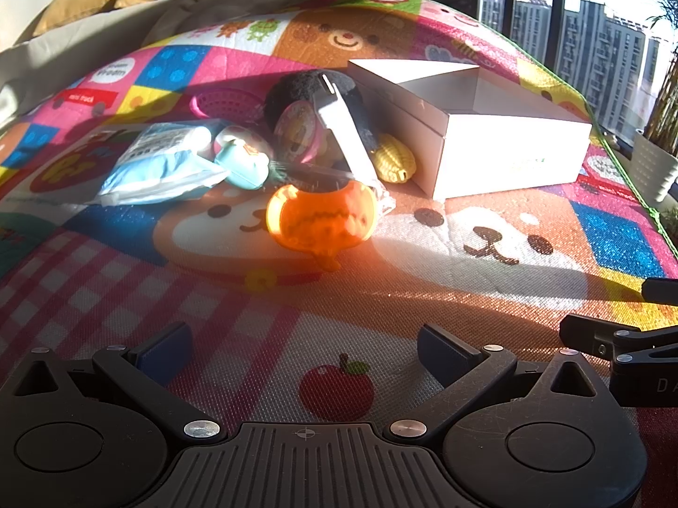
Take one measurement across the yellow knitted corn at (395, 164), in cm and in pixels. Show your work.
Real size ≈ 3.4 cm
Edge pixels: (375, 149), (411, 176)
Apparent size = √((411 − 375)² + (176 − 149)²) = 45 px
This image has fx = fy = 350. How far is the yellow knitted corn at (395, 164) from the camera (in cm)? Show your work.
Depth = focal length × real size / apparent size = 350 × 3.4 / 45 = 26.4 cm
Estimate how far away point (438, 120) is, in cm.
22.3
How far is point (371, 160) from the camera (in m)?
0.26
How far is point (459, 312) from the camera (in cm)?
16.6
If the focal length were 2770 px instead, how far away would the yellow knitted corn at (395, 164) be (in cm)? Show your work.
Depth = focal length × real size / apparent size = 2770 × 3.4 / 45 = 209.3 cm
